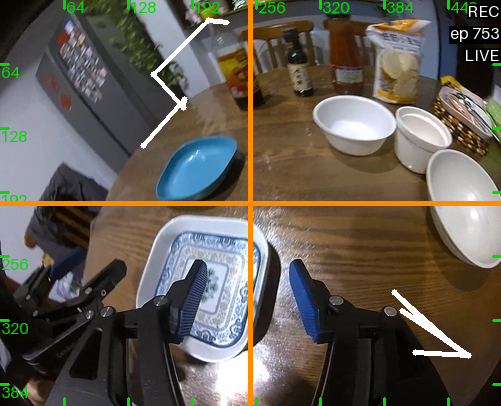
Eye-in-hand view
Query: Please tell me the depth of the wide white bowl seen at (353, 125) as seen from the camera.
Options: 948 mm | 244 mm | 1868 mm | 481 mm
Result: 244 mm
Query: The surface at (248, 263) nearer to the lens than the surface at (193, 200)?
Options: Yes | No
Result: Yes
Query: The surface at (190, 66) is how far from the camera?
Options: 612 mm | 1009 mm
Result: 1009 mm
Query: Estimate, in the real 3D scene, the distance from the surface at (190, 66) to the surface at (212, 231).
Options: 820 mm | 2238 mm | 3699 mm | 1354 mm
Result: 1354 mm
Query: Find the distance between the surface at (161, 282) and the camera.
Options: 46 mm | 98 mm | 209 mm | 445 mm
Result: 209 mm
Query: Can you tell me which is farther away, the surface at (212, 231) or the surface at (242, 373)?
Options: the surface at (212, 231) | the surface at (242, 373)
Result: the surface at (212, 231)
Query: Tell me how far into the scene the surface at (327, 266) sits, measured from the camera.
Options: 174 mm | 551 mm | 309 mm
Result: 174 mm
